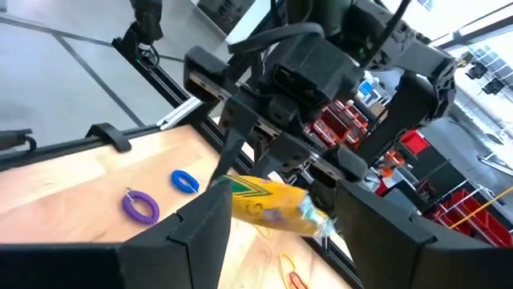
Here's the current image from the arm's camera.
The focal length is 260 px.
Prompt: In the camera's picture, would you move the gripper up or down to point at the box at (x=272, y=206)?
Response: Down.

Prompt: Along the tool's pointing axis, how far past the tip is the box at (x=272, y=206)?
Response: 2.1 cm.

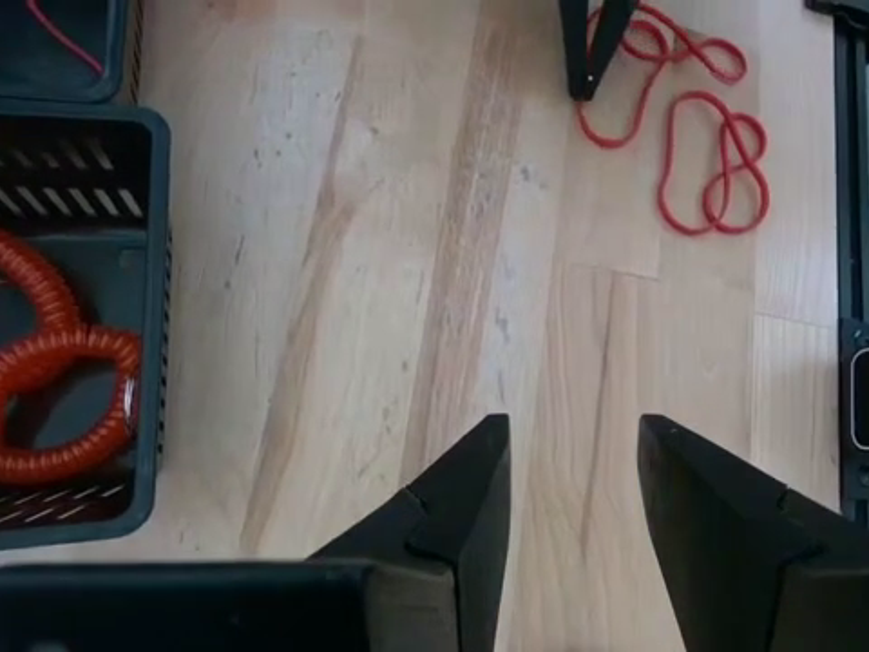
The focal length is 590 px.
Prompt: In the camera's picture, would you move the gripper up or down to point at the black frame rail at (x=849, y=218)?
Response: Up.

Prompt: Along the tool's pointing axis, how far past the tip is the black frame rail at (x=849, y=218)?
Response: 18.8 cm.

